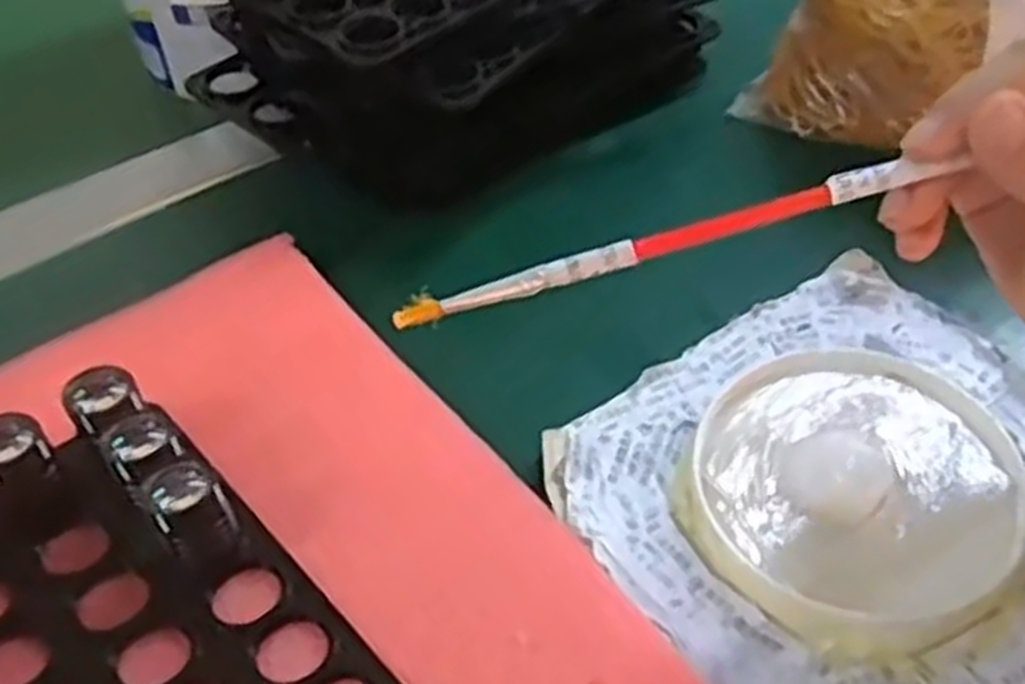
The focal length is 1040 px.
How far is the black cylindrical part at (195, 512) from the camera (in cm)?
33.6
